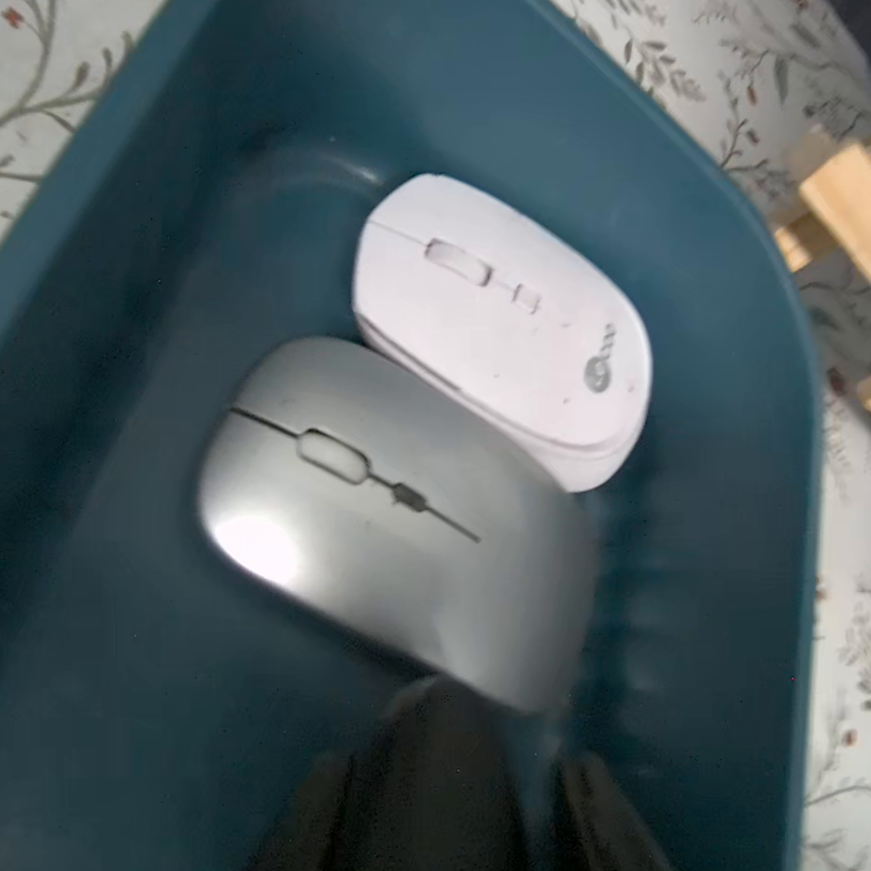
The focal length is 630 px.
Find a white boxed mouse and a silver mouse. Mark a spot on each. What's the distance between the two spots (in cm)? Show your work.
White boxed mouse: pixel (486, 307), depth ~ 15.5 cm
Silver mouse: pixel (369, 498), depth ~ 13.4 cm
Gap across the image ~ 4.9 cm
Depth gap = 15.5 - 13.4 = 2.1 cm
Straight-line distance = sqrt(gap across the image**2 + depth gap**2) = sqrt(4.9**2 + 2.1**2) = 5.3 cm
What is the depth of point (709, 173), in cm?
15.1
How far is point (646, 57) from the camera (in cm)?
26.6
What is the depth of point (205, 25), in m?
0.097
